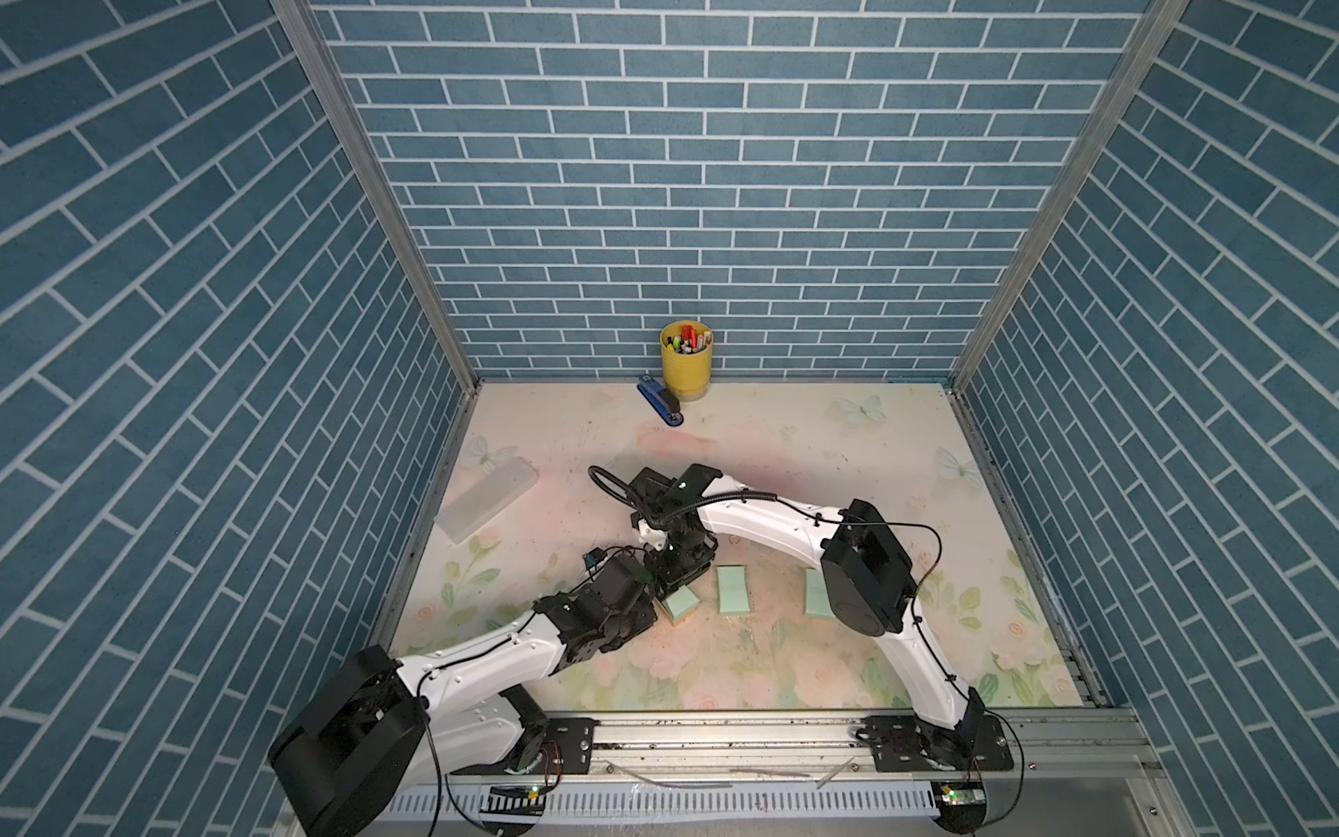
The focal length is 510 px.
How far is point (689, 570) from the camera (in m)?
0.792
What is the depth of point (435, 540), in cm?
97.2
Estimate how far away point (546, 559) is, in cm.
94.8
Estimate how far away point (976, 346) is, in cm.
117.5
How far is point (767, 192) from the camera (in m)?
0.918
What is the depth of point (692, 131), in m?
0.839
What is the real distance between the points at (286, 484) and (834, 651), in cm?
85.5
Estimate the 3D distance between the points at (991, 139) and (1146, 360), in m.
0.429
